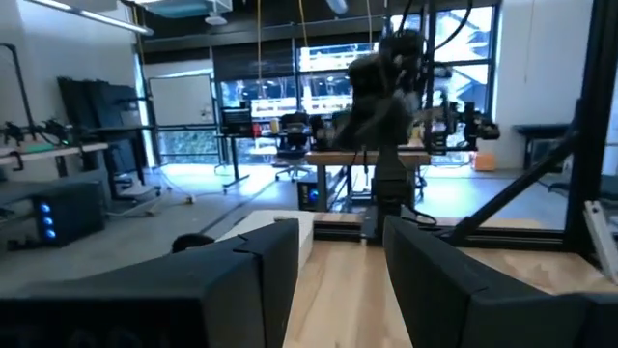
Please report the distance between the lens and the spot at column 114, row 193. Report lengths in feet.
12.1 feet
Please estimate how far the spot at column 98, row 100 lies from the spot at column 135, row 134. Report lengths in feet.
2.8 feet
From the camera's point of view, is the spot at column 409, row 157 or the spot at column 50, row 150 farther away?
the spot at column 50, row 150
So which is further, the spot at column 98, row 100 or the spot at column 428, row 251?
the spot at column 98, row 100
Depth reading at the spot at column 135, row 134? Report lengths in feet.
13.8 feet
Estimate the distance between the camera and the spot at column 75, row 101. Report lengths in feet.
13.7 feet
